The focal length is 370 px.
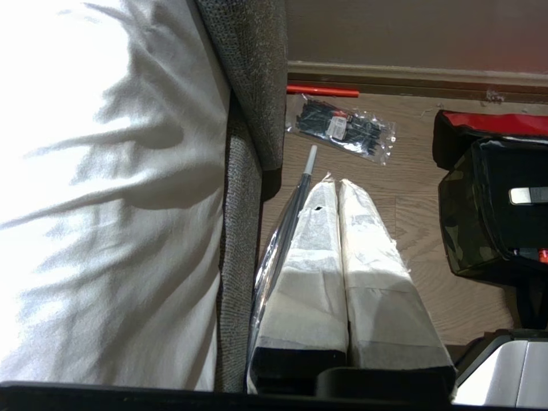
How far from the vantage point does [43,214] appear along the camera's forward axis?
7.00 inches

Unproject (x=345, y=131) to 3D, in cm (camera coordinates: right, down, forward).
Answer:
(15.3, -15.7, 78.9)

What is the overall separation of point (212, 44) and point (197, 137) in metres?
0.086

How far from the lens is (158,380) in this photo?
0.250 meters

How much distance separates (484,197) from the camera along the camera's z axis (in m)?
0.571

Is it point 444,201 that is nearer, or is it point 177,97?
point 177,97

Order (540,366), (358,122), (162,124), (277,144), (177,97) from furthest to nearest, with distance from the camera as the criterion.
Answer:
1. (358,122)
2. (277,144)
3. (540,366)
4. (177,97)
5. (162,124)

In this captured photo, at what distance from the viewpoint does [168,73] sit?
25.6cm

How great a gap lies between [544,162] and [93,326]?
68.5cm

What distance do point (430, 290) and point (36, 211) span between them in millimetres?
668

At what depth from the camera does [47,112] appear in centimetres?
19.0

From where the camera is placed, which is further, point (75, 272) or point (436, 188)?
point (436, 188)

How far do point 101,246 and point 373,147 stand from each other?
67.1 centimetres

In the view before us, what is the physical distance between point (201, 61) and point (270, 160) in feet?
0.961

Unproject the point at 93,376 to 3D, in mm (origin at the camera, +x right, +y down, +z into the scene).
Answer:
(-90, 85, 189)

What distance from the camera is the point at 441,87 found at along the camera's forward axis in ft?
2.538

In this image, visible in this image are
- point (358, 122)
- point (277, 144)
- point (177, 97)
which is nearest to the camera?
point (177, 97)

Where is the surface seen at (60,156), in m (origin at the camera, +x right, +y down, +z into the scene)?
(-0.103, -0.024, 0.187)

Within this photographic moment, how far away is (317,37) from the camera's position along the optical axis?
0.696m

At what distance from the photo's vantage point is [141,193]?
225 millimetres

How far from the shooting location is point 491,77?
73.2cm

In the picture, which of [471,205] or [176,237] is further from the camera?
[471,205]

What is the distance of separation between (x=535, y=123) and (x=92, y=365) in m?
0.781
